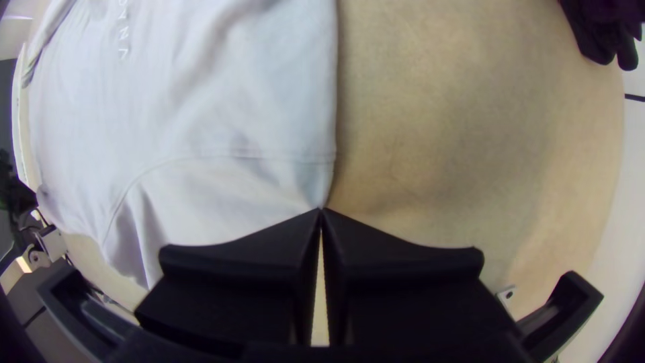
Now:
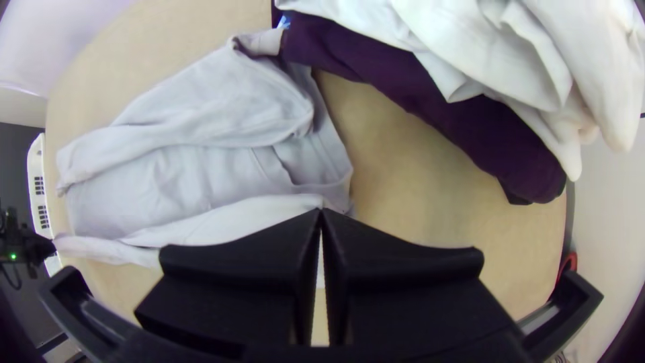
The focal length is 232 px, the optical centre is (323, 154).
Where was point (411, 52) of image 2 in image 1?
out of view
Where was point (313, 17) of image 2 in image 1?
out of view
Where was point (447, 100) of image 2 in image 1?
out of view
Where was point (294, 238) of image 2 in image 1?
on the gripper
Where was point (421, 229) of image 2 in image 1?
[474, 19]
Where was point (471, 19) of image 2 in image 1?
out of view
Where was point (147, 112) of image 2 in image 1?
out of view
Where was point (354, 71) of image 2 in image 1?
out of view
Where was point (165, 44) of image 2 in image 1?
out of view
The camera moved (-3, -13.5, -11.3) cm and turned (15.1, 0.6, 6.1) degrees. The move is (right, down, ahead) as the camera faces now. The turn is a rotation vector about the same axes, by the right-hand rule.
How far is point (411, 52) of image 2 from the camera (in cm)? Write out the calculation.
Same point in image 1: out of view, so can't triangulate
Depth by eye ≈ 14.5 cm
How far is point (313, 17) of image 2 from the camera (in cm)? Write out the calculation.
Same point in image 1: out of view, so can't triangulate
Depth by eye ≈ 16.1 cm
